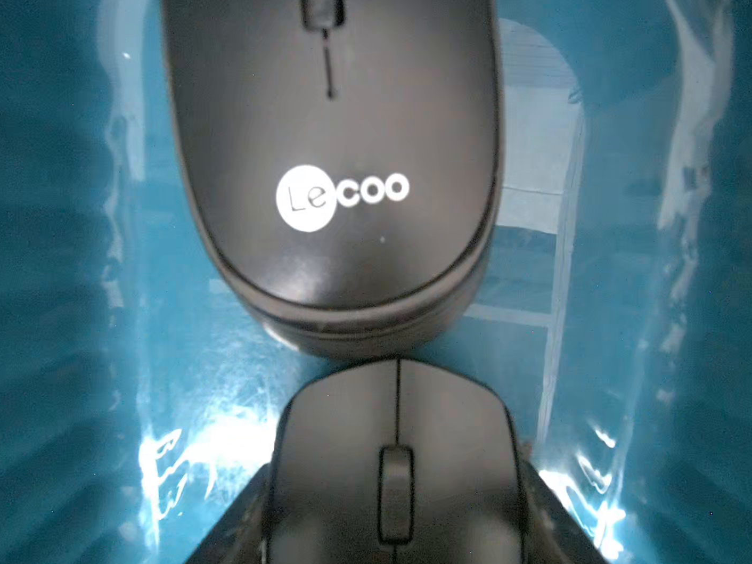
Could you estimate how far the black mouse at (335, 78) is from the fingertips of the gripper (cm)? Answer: Close to 9.0 centimeters.
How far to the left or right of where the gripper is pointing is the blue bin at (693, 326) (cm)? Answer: Maybe 6.8 centimeters to the right.
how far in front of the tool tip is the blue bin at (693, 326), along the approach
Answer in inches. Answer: Approximately 0.4 inches.
